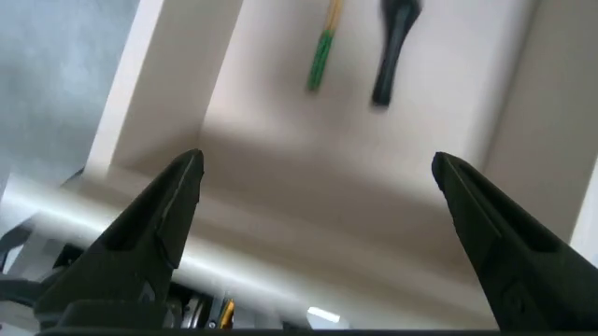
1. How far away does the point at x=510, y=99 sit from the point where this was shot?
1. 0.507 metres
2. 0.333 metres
2
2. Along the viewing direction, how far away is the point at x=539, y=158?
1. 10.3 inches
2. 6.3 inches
1
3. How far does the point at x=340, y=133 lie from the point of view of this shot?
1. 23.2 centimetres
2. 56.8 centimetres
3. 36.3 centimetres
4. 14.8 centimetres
3
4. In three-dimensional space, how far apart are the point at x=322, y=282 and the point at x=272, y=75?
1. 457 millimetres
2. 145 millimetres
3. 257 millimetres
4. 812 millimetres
3
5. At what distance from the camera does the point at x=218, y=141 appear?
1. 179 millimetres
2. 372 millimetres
2
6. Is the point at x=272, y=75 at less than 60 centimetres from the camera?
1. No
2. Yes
2
